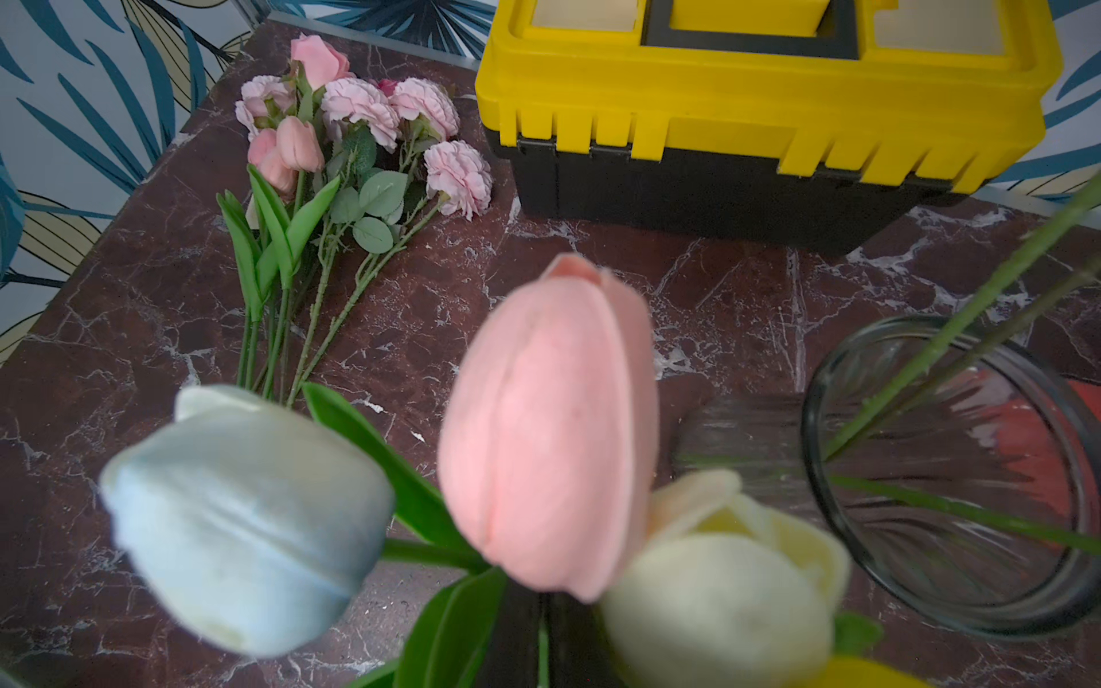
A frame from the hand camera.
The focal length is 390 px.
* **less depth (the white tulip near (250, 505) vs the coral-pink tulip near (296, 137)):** white tulip
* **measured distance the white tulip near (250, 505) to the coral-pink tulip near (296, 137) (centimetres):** 39.3
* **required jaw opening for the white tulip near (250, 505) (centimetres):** 4.0
